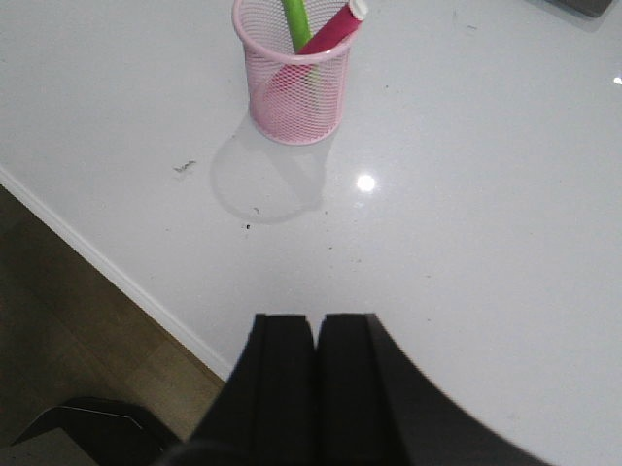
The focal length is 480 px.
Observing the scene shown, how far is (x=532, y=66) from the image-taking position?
452mm

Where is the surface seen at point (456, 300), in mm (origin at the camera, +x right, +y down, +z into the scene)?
(106, 56, 344)

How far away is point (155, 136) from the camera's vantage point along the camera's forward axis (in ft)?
1.318

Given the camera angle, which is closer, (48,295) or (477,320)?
(477,320)

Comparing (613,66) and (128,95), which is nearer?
(128,95)

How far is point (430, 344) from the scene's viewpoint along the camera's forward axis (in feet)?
1.079

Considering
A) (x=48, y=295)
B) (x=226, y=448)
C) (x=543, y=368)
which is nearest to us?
(x=226, y=448)

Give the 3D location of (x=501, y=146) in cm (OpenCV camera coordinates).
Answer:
(16.5, -6.4, 40.8)

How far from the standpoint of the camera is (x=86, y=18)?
46.4cm

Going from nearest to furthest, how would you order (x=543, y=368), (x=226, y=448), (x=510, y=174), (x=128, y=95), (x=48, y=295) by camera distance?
1. (x=226, y=448)
2. (x=543, y=368)
3. (x=510, y=174)
4. (x=128, y=95)
5. (x=48, y=295)

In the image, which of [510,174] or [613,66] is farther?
[613,66]

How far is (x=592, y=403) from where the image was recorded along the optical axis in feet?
1.032

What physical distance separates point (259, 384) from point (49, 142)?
14.93 inches

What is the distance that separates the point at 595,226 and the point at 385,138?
0.582 ft

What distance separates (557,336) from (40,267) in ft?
3.471

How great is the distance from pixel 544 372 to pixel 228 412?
30.2 cm

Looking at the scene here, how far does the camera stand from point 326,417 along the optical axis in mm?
85

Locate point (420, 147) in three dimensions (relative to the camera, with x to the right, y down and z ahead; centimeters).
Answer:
(9.5, -6.3, 40.6)

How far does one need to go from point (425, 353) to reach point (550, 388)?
0.083m

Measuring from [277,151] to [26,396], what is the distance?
85.7 centimetres

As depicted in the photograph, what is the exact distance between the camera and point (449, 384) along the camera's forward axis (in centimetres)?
31.7

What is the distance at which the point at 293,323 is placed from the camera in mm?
111

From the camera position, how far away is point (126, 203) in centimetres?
37.3
